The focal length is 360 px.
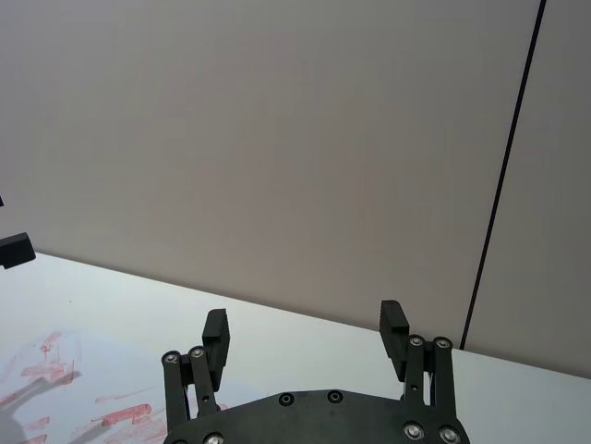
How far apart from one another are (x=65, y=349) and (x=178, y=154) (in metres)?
0.262

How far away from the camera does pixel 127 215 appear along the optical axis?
0.536m

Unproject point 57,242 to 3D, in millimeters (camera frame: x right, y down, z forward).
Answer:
(-389, 34, 583)

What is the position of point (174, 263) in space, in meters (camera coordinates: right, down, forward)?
(-0.182, 0.061, 0.539)

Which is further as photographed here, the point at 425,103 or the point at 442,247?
the point at 442,247

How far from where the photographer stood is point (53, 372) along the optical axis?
1.239 ft

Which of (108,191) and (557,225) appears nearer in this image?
(557,225)

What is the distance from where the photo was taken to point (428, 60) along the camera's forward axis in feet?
1.104

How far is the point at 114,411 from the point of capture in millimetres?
345

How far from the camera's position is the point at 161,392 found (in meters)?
0.366

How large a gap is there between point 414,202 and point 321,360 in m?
0.209

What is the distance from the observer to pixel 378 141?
0.384 metres

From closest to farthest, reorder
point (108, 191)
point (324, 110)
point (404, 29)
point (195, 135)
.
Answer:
point (404, 29) → point (324, 110) → point (195, 135) → point (108, 191)

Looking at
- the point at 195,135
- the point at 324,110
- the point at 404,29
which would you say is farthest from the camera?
the point at 195,135

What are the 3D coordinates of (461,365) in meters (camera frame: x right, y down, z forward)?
(0.191, 0.168, 0.420)

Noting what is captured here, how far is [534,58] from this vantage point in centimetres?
31.4

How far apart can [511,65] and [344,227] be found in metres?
0.235

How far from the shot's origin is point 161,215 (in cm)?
52.0

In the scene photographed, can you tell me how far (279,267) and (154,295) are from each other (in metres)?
0.175

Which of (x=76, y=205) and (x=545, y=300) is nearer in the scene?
(x=545, y=300)

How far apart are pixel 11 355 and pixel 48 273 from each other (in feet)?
0.499

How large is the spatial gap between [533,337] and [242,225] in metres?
0.384

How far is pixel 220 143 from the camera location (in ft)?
1.445
